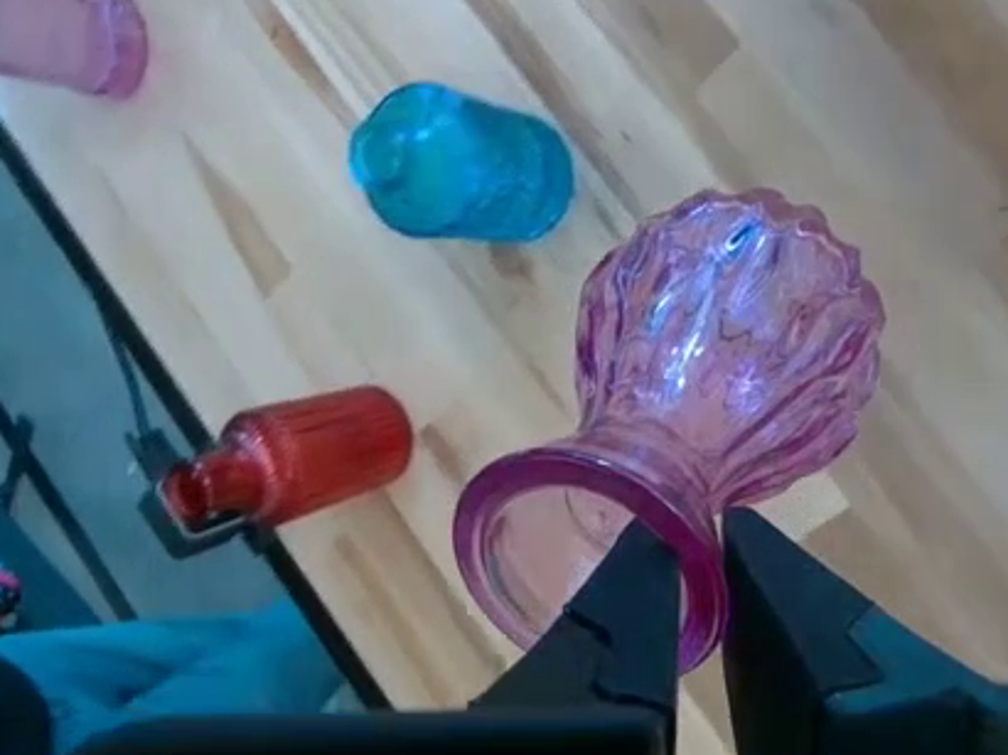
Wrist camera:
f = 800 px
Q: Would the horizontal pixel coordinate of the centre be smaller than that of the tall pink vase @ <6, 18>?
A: no
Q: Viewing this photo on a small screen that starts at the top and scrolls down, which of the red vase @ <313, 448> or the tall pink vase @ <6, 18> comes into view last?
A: the red vase
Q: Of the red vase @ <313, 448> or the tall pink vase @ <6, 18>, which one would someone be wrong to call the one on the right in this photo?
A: the tall pink vase
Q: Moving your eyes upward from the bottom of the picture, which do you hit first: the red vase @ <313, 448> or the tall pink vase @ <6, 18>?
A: the red vase
